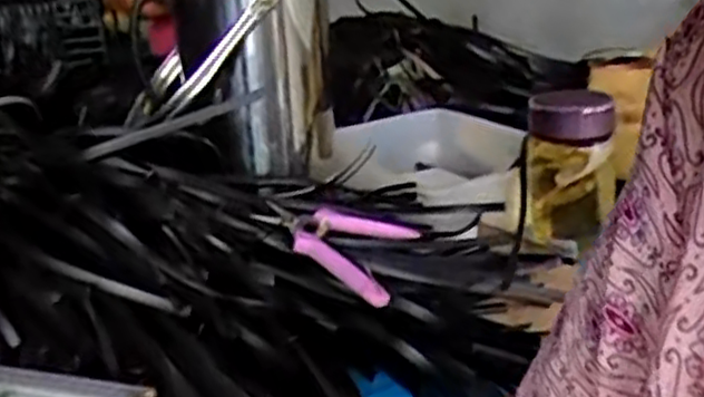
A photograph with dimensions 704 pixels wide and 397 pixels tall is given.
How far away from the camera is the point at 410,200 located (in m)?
0.729

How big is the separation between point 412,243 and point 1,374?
35.1 cm

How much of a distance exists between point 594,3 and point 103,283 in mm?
999

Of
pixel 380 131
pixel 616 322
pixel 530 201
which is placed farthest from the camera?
pixel 380 131

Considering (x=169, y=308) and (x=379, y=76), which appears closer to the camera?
(x=169, y=308)

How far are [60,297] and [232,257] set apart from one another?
12.4 centimetres

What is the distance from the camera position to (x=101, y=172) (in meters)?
0.636

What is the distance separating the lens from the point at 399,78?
1134mm

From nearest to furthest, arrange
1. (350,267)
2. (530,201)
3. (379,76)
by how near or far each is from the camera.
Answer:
(350,267)
(530,201)
(379,76)

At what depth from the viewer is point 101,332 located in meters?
0.551

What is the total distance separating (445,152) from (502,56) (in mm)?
301

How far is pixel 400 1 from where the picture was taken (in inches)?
49.47

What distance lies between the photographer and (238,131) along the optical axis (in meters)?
0.731

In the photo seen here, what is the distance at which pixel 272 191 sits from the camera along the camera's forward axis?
731 millimetres

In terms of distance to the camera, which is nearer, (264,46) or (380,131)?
(264,46)

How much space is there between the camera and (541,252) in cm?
73.1

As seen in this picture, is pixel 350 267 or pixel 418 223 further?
pixel 418 223

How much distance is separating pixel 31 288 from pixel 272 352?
178mm

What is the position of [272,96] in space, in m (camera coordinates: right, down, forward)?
(-0.074, -0.095, 0.729)

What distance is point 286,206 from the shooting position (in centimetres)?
70.2

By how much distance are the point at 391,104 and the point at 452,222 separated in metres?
0.424

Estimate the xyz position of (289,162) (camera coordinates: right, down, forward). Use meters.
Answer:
(-0.066, -0.038, 0.821)

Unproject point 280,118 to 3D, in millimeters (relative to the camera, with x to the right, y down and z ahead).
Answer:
(-69, -77, 759)
